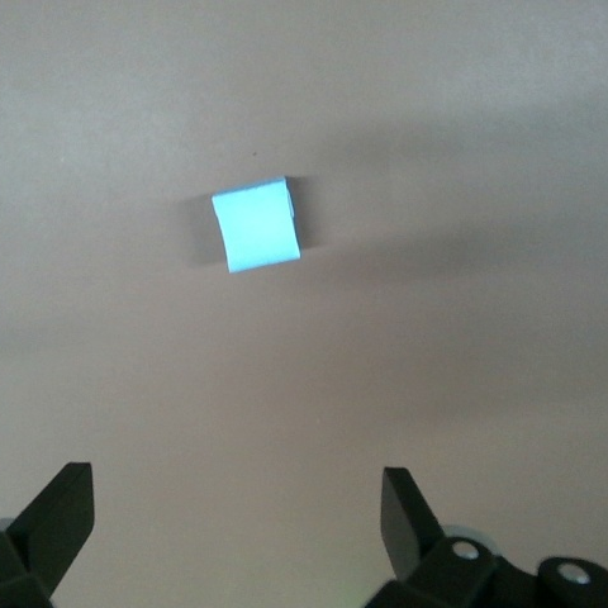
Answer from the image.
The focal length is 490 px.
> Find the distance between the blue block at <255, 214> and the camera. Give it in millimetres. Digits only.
384
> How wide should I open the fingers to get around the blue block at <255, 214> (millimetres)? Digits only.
57
